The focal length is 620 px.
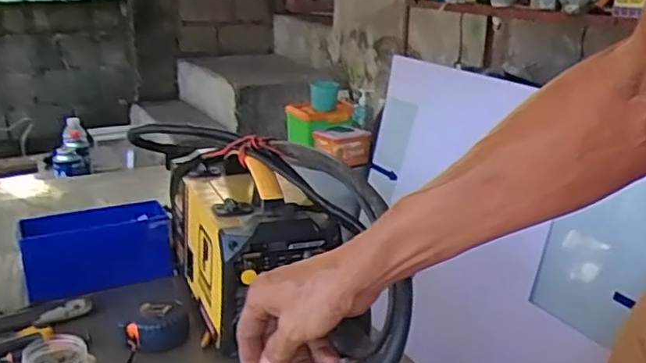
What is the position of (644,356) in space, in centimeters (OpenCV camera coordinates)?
(64.8, 35.3, 125.9)

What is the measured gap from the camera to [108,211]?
93.4 centimetres

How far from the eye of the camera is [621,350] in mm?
1284

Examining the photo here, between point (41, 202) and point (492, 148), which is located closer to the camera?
point (492, 148)

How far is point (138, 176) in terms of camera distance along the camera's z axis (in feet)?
4.765

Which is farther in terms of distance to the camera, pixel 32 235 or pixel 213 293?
pixel 32 235

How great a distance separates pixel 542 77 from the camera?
2.254 metres

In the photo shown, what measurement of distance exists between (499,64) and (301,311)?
6.596 feet

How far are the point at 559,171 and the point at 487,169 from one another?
46 mm

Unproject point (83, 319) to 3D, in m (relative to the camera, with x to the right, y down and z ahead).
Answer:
(-0.320, 0.185, 0.837)

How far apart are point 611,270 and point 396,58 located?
1.070m

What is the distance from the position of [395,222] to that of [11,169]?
1863mm

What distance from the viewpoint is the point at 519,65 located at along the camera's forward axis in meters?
2.261

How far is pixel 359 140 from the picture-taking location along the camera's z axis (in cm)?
244.8

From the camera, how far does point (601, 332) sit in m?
1.537

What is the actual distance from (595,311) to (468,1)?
3.430ft

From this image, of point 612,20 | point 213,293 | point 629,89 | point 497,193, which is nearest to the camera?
point 629,89

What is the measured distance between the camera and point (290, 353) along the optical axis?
48.8cm

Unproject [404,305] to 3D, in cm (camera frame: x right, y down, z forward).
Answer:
(6.9, 10.6, 53.2)

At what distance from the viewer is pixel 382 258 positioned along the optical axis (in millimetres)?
451

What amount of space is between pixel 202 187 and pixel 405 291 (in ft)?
1.376

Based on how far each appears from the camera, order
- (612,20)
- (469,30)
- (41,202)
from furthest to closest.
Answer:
1. (469,30)
2. (612,20)
3. (41,202)
